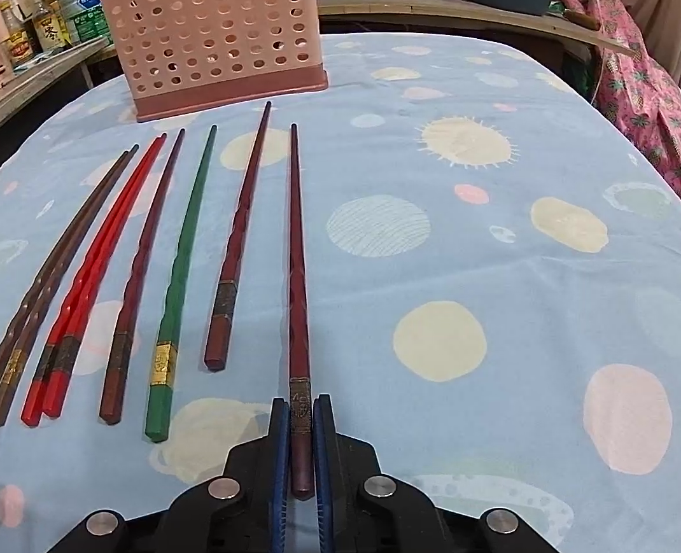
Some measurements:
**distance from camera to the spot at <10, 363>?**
13.9 cm

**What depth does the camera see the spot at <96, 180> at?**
25.3 cm

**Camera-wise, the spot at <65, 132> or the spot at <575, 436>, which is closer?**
the spot at <575, 436>

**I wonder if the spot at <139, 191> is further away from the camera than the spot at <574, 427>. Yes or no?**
yes

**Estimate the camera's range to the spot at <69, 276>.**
18.2 cm

